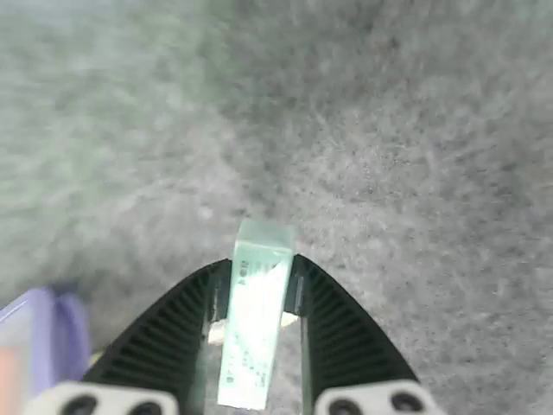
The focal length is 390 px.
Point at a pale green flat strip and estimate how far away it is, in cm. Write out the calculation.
Location: (255, 321)
Opposite edges: (227, 310), (281, 320)
Apparent size = √((281 − 227)² + (320 − 310)²) = 55 px
Physical size ≈ 1.7 cm
Distance = focal length × physical size ÷ apparent size = 390 × 1.7 ÷ 55 = 12.1 cm
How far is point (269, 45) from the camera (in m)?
0.15
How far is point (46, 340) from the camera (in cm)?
17.1
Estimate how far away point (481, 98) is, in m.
0.15
